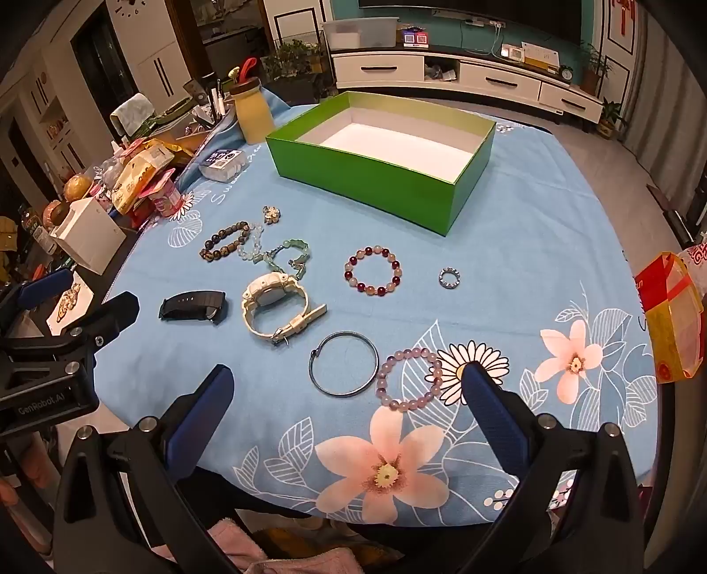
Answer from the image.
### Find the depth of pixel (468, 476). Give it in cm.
16.3 cm

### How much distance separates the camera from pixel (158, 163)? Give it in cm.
34.0 cm

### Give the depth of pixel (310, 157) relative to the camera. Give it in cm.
31.8 cm

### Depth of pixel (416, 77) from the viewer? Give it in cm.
135.5 cm

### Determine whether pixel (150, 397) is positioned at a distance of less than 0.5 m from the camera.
yes

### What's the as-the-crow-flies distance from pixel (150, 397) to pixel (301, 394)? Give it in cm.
18.4 cm

